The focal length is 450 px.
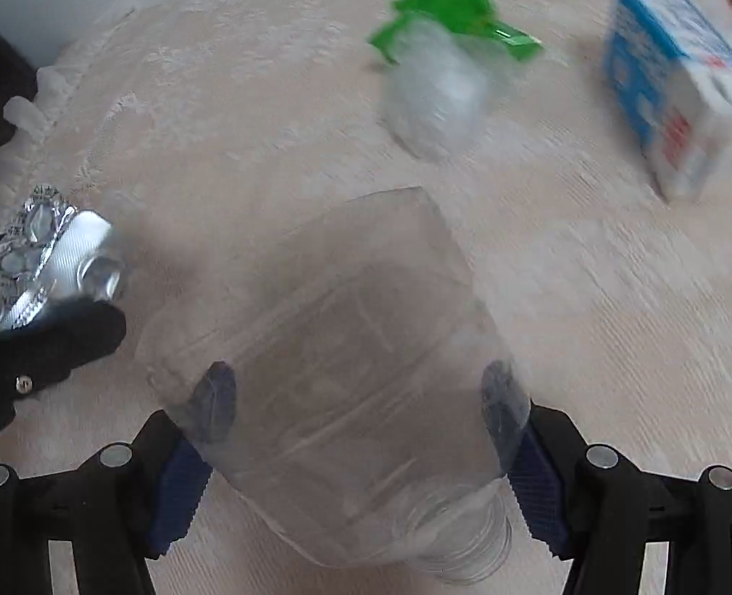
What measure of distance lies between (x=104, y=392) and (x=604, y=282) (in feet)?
0.815

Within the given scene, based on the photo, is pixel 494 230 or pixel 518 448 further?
pixel 494 230

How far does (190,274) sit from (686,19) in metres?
0.288

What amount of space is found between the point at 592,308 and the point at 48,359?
191 millimetres

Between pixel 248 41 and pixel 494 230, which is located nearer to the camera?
pixel 494 230

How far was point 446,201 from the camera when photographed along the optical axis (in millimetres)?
205

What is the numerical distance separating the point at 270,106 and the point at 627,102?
21.8cm

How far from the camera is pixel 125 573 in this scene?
0.163 ft

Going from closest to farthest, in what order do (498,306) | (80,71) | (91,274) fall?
1. (91,274)
2. (498,306)
3. (80,71)

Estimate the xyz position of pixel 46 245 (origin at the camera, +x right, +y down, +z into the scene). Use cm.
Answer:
(-10.9, -1.5, 12.4)

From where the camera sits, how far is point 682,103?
141mm

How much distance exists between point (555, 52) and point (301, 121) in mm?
167

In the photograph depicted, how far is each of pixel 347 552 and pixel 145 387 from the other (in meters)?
0.146

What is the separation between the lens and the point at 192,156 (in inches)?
10.39

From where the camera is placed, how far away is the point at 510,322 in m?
0.175

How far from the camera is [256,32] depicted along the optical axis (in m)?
0.312

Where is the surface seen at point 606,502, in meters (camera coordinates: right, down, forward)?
(0.043, 0.038, 0.066)

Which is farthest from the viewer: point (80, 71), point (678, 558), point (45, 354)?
point (80, 71)

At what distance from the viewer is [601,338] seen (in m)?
0.162

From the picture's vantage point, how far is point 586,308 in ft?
0.553

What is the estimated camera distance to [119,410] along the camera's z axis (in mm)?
199

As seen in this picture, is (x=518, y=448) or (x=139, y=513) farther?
(x=518, y=448)

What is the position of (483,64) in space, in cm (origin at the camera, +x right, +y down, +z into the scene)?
(6.0, -11.5, 19.5)
